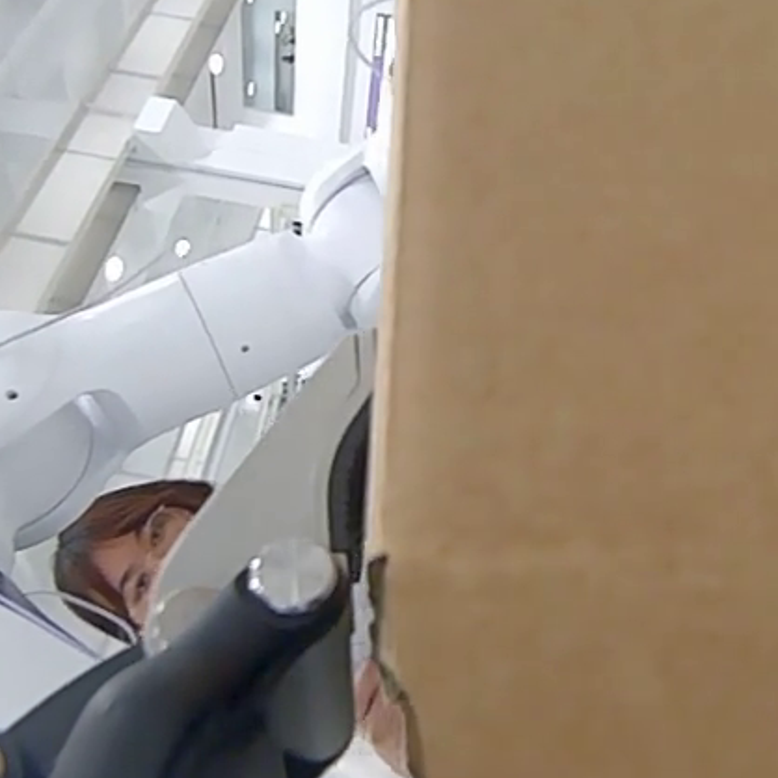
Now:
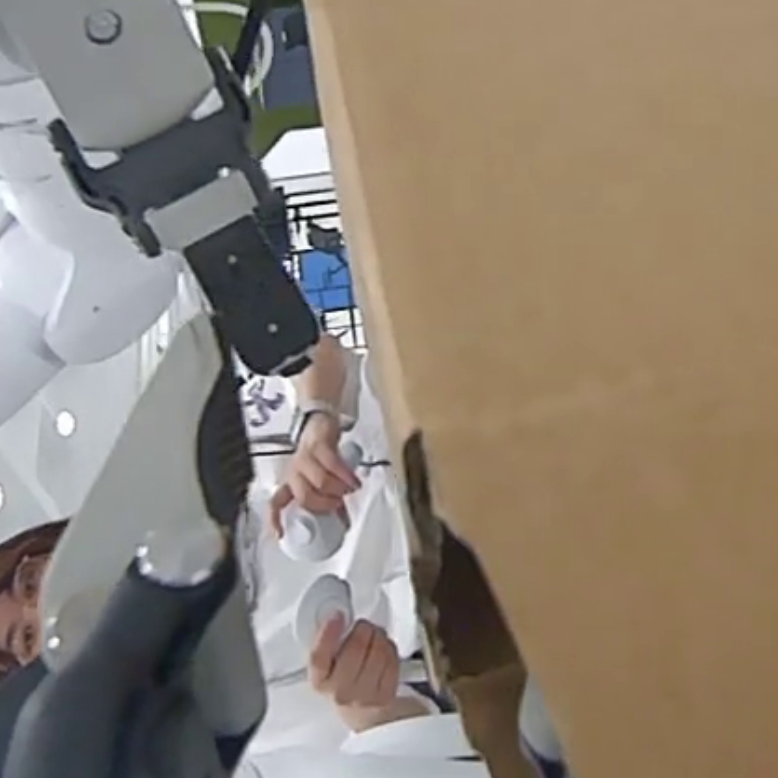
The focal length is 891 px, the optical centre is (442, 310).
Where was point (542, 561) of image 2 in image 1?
moved
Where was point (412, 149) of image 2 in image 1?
moved
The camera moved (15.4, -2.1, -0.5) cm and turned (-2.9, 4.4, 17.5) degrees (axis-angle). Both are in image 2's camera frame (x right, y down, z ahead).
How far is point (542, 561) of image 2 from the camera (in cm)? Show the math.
In image 1: it moved, so can't triangulate
Depth by eye: about 6.1 cm
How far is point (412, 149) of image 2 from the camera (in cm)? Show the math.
In image 1: it moved, so can't triangulate
Depth by eye: about 8.2 cm
